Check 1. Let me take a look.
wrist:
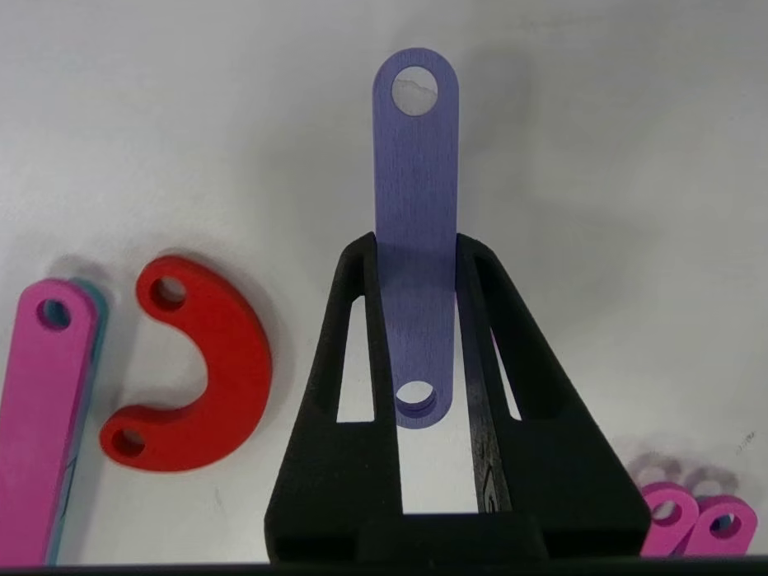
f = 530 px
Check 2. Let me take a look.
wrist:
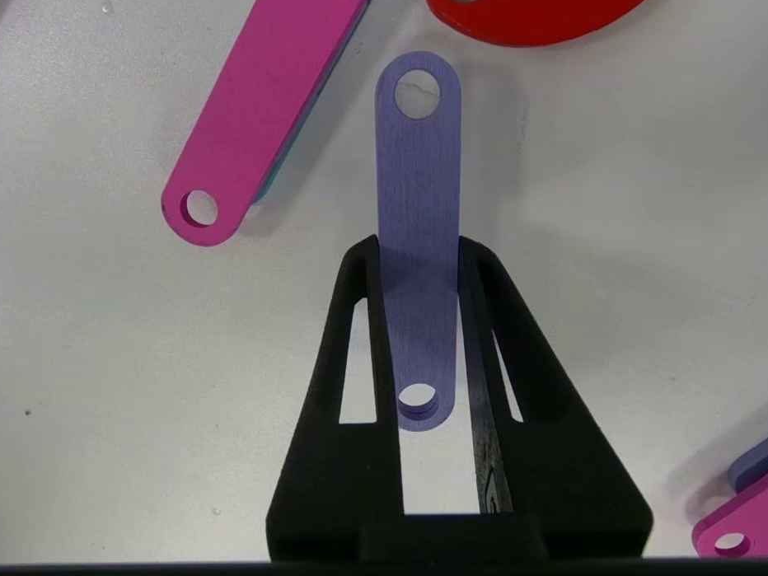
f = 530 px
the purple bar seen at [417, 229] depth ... 11.9 centimeters
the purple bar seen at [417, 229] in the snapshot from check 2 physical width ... 1.8 centimeters
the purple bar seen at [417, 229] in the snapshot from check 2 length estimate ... 9.1 centimeters
